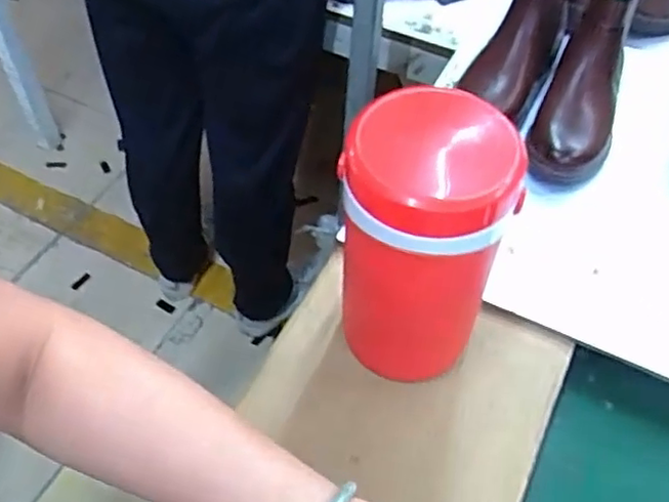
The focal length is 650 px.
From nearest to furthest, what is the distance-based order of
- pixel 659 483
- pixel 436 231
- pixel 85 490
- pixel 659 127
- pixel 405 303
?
pixel 436 231 → pixel 405 303 → pixel 659 483 → pixel 659 127 → pixel 85 490

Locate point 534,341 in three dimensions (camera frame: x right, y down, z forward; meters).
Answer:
(0.184, 0.084, 0.602)

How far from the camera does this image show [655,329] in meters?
0.729

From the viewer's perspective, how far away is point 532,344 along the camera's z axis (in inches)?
23.63

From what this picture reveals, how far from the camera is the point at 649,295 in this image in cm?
73.9

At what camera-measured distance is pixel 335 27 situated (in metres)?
1.032

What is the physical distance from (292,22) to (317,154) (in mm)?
798

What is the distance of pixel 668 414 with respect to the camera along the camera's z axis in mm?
612

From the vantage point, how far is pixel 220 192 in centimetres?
122.2

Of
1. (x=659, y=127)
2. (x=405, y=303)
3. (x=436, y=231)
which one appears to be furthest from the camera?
(x=659, y=127)

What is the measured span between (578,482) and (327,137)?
3.875 ft

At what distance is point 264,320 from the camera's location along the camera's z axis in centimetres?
142.8

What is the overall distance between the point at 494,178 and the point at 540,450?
0.269 meters

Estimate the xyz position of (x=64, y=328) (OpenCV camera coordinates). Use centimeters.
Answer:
(-14.3, 4.1, 34.4)

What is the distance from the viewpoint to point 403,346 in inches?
21.25

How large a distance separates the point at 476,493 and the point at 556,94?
458 millimetres

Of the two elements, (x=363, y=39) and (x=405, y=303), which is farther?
(x=363, y=39)

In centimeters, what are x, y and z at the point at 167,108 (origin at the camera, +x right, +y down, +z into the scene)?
(-28.1, -24.0, 109.3)

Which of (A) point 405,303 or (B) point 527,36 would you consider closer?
(A) point 405,303

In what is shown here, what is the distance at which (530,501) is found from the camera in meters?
0.534

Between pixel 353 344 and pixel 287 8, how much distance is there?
1.608ft

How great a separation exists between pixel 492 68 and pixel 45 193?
4.345 feet

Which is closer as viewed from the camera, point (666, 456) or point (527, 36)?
point (666, 456)
